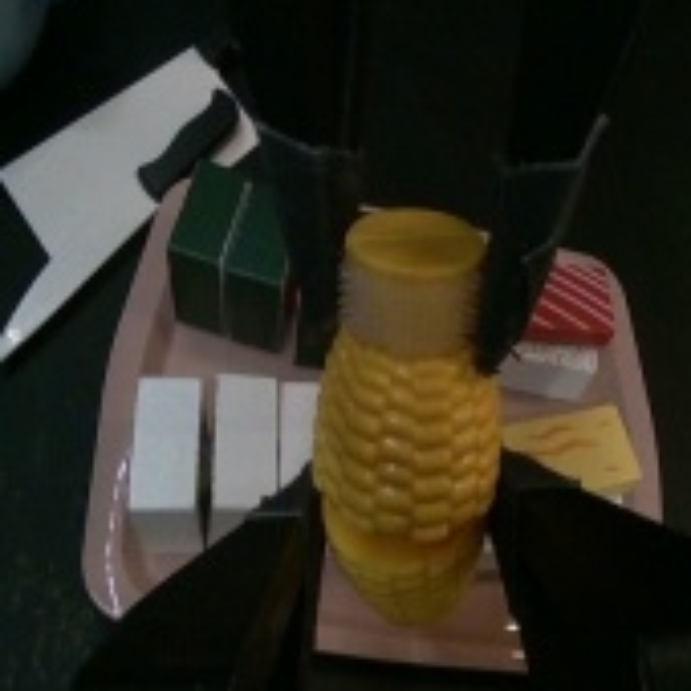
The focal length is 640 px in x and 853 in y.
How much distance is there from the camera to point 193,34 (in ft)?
0.903

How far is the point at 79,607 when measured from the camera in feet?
0.605

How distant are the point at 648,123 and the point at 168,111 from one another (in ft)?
0.701

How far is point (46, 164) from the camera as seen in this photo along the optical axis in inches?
9.37

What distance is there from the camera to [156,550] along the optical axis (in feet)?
0.615

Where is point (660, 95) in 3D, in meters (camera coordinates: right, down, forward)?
(0.153, -0.091, 0.301)

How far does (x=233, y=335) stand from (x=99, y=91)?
0.100 metres

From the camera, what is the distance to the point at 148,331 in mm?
212

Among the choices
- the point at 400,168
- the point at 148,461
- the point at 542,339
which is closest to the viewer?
the point at 148,461

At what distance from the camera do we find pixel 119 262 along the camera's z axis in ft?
0.751

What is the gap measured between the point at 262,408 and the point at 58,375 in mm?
75

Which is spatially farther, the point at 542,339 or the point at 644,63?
the point at 644,63

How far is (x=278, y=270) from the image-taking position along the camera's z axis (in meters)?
0.200

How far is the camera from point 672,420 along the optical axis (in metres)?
0.231

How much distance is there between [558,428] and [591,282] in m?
0.048

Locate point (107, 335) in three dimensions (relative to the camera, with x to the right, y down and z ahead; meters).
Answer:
(-0.079, -0.002, 0.218)

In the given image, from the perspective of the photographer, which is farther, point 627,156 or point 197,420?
point 627,156
